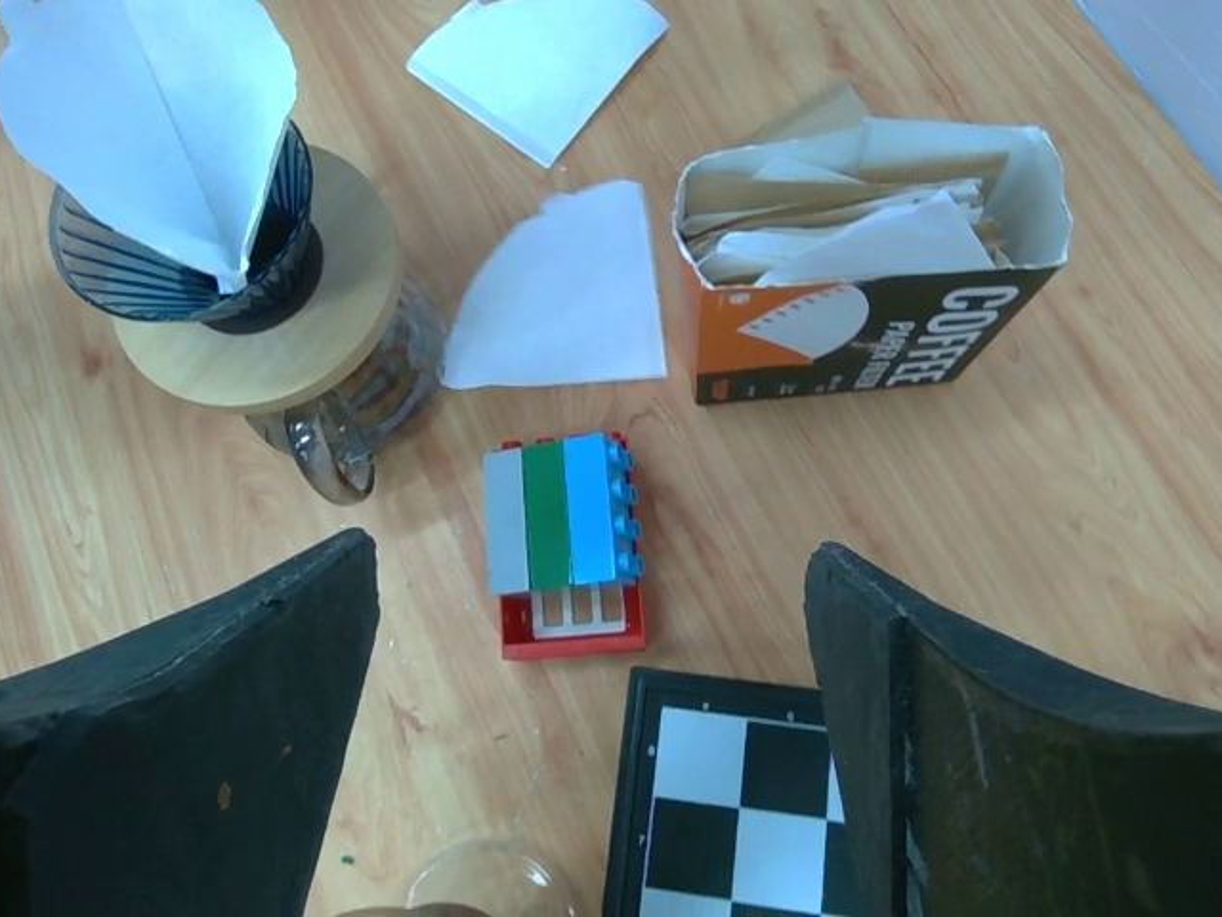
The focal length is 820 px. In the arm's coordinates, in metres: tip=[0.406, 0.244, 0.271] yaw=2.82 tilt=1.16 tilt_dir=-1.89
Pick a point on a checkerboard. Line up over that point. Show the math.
Checkerboard: pixel (728, 849)
Where the gripper would land: (621, 636)
Gap right in the image ≈ 0.043 m
Gap up in the image ≈ -0.086 m
Image right, in the arm's axes = (cos(yaw), sin(yaw)) = (cos(2.82), sin(2.82)) = (-0.949, 0.316)
Image up, in the arm's axes = (-sin(yaw), cos(yaw)) = (-0.316, -0.949)
Move = gap right * image right + gap up * image up = 0.043 * (-0.949, 0.316) + (-0.086) * (-0.316, -0.949) = (-0.014, 0.095) m
New position = tip + move = (0.406, 0.244) + (-0.014, 0.095) = (0.392, 0.339) m
Distance to move = sqrt((-0.014)^2 + 0.095^2) = 0.096 m
Lined up to begin with (within 0.02 m)? 0.096 >= 0.02, so no
